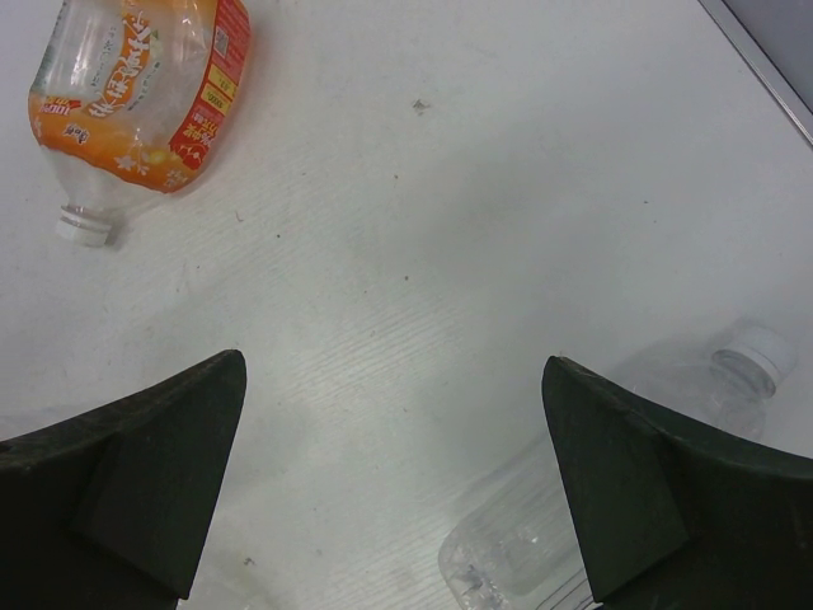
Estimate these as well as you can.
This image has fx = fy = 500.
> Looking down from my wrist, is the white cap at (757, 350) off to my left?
No.
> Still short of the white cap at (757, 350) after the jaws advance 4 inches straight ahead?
No.
